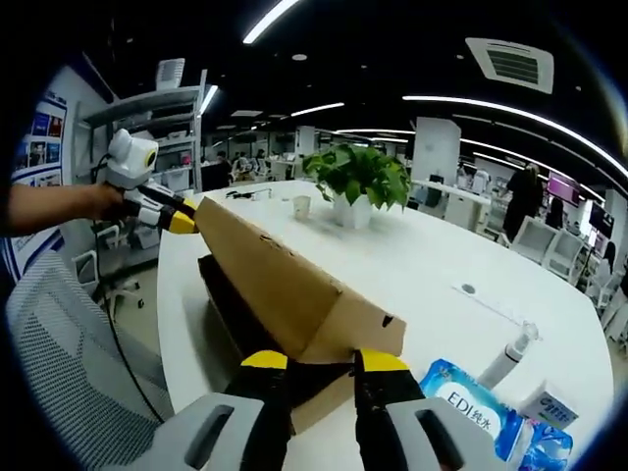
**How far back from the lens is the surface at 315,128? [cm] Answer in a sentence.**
The distance from the camera to the surface at 315,128 is 574.7 centimeters.

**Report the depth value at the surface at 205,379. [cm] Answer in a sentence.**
In this image, the depth of the surface at 205,379 is roughly 20.1 centimeters.

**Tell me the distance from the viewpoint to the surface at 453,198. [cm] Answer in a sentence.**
In this image, the depth of the surface at 453,198 is roughly 256.0 centimeters.

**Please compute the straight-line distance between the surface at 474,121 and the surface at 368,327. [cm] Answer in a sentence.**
Measured in 3D, the distance from the surface at 474,121 to the surface at 368,327 is 621.6 centimeters.

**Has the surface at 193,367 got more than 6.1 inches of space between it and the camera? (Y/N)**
Y

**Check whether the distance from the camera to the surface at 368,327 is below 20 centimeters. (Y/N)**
Y

